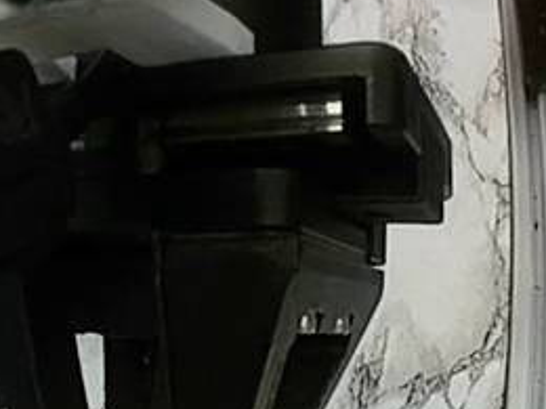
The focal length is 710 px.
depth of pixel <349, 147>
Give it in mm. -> 109mm
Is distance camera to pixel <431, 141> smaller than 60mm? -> no
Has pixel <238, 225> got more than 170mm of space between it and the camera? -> no
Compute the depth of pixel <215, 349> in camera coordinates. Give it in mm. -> 107mm
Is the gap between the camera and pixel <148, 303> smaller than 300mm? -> yes
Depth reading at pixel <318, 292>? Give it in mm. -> 115mm
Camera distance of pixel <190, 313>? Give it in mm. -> 107mm
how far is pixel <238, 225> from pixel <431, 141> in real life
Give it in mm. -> 38mm
